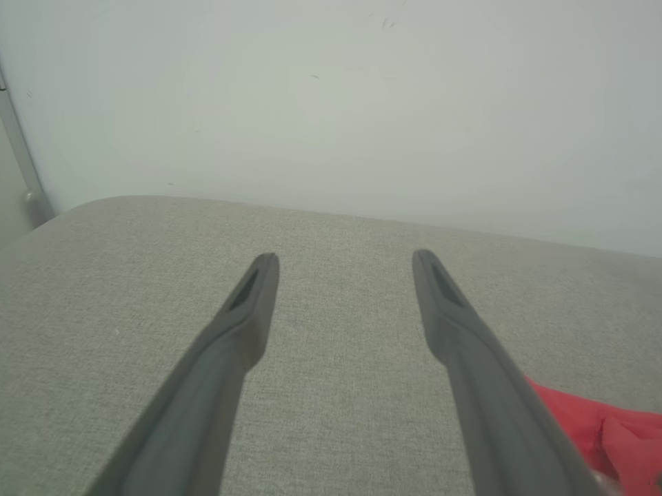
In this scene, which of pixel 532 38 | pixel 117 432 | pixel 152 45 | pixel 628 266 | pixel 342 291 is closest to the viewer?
pixel 117 432

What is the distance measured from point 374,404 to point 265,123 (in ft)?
1.754

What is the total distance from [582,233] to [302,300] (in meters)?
0.661

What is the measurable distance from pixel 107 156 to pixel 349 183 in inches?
19.23

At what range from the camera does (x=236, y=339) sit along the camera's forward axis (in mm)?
77

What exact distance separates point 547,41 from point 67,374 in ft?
2.371

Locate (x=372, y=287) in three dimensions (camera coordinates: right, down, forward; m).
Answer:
(0.043, 0.040, 0.344)

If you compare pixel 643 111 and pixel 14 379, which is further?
pixel 643 111

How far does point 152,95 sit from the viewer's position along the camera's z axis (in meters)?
0.622

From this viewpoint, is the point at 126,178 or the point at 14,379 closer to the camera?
the point at 14,379

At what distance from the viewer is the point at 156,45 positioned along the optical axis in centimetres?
57.6

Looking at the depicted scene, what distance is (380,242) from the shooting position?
42.7 centimetres

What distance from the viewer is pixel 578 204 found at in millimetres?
634

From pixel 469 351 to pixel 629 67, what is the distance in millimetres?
715

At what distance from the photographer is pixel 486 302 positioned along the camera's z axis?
334 millimetres

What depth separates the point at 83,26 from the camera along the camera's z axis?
57.2cm

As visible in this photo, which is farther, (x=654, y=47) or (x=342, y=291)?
(x=654, y=47)

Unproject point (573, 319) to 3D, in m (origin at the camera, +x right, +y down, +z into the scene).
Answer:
(0.244, 0.073, 0.320)

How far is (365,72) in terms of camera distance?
558 mm

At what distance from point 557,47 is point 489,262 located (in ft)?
1.300

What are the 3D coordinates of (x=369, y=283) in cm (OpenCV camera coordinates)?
(4.0, 3.6, 35.0)

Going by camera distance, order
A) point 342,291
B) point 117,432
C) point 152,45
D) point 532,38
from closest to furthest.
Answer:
point 117,432
point 342,291
point 532,38
point 152,45

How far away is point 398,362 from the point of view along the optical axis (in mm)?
268
